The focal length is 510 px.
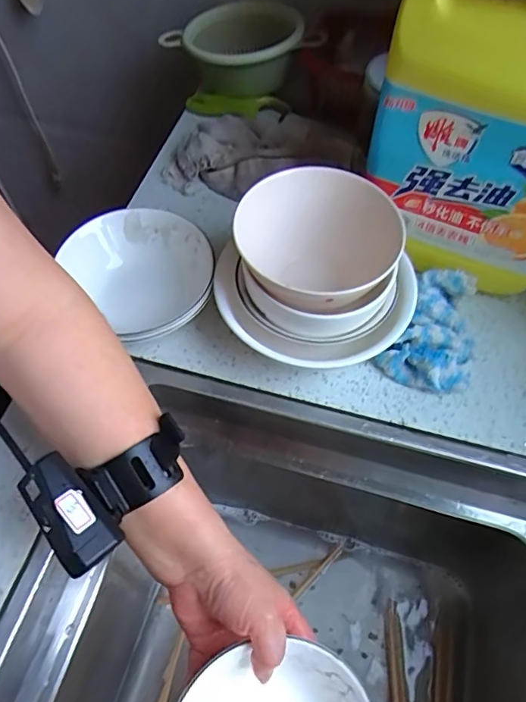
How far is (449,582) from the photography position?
22.19 inches

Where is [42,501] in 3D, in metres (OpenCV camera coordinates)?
(-0.130, 0.089, 0.305)

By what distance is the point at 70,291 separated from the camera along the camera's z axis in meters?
0.34

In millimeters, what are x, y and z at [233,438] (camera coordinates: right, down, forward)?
(-27, 81, 473)

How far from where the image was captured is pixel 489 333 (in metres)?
0.47

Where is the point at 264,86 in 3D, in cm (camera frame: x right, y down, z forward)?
(0.3, -32.6, 64.1)

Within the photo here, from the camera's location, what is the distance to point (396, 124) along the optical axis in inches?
15.60

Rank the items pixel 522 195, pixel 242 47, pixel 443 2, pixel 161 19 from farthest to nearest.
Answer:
pixel 161 19
pixel 242 47
pixel 522 195
pixel 443 2

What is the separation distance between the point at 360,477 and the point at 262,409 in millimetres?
108

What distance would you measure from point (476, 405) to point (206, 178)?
1.186 ft

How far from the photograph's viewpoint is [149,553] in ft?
1.10

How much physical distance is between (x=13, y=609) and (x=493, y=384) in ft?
1.36

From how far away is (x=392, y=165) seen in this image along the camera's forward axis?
427mm

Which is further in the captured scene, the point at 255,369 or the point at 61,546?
the point at 255,369

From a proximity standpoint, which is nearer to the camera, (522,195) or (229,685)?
(229,685)

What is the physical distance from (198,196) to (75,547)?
15.49 inches

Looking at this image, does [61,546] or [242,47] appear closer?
[61,546]

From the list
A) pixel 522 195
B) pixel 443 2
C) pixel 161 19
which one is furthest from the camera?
pixel 161 19

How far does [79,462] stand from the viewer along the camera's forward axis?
1.082 ft

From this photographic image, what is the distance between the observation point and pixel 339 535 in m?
0.59

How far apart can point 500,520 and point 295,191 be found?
13.05 inches

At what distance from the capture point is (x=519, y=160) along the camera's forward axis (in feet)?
1.23

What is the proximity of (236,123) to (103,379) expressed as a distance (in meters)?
0.38
